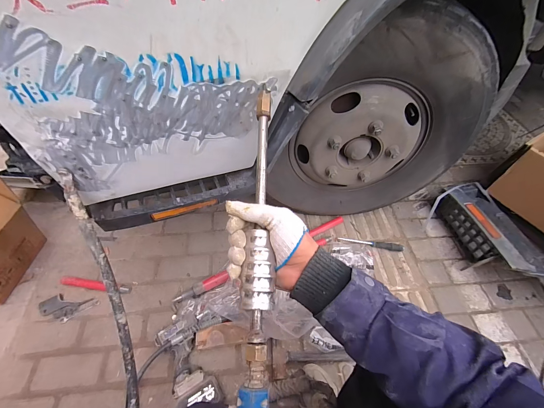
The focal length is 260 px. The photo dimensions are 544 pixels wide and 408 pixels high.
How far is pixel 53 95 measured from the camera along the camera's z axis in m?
0.359

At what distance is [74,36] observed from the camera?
31.7 centimetres

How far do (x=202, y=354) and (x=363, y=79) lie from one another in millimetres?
905

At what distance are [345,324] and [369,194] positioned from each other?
0.769m

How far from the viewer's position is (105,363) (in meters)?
0.779

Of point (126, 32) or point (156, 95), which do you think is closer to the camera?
point (126, 32)

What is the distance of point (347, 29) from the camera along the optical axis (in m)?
0.418

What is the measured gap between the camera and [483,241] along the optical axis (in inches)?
36.59

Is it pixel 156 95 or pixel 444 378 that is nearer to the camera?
pixel 444 378

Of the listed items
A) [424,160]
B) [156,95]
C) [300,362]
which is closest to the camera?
[156,95]

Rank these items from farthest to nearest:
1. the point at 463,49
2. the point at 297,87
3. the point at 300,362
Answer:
the point at 300,362, the point at 463,49, the point at 297,87

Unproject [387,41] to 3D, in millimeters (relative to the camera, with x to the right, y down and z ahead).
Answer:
(260, -366, 588)

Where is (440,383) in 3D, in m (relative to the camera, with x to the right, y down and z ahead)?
(0.176, 0.188, 0.274)

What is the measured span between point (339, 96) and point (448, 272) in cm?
77.6

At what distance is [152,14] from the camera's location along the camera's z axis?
0.329 meters

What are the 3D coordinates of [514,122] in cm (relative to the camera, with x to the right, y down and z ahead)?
(149.6, -50.1, 161.5)

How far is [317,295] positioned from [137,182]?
0.427 metres

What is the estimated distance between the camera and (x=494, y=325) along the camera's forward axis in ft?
2.830

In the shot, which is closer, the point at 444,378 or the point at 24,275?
the point at 444,378

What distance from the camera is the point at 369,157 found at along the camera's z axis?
0.850 meters

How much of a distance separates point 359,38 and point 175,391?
2.962ft

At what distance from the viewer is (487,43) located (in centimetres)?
62.1

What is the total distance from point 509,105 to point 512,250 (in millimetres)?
1406
